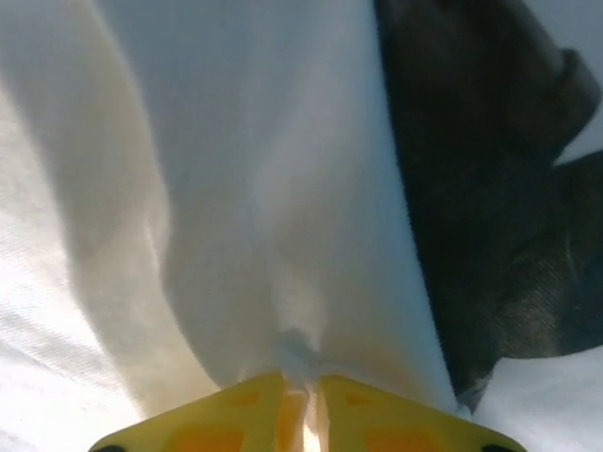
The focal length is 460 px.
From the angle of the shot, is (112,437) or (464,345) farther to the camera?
(464,345)

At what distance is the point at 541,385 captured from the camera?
0.091 metres

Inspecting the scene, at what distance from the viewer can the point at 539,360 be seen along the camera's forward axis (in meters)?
0.089

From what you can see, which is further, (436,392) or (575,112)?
(436,392)

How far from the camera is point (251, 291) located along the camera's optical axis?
3.51 inches

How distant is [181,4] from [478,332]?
7.8 cm

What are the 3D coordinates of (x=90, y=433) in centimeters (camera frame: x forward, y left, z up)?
(12.2, 5.7, -5.6)

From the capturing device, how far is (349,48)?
0.070 meters

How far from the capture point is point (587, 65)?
66mm

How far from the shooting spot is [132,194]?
0.087 metres

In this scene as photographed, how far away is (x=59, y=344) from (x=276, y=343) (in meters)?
0.055

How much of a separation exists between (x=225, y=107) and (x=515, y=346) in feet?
0.227

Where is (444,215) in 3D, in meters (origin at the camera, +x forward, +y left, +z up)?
(0.079, -0.024, 0.002)

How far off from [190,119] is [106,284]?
0.137 feet

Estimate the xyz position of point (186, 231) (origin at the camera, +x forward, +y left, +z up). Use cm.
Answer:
(8.6, 2.2, -0.1)

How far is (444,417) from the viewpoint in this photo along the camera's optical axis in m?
0.070

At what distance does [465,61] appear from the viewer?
69 mm

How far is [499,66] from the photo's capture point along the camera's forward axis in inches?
2.68

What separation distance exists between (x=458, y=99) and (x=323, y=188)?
1.01 inches
